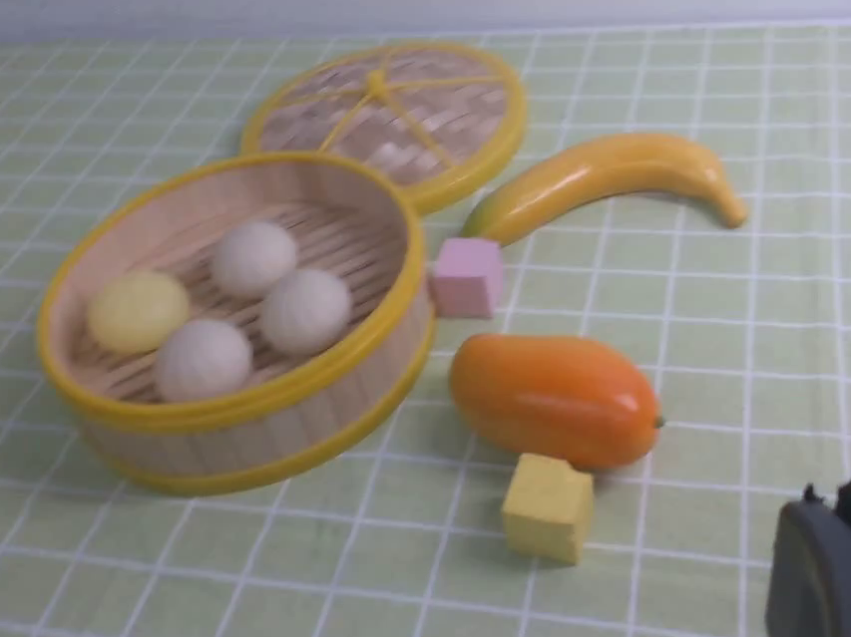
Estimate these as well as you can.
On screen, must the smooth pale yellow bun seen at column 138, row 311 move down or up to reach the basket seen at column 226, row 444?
down
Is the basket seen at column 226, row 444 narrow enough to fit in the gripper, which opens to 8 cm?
no
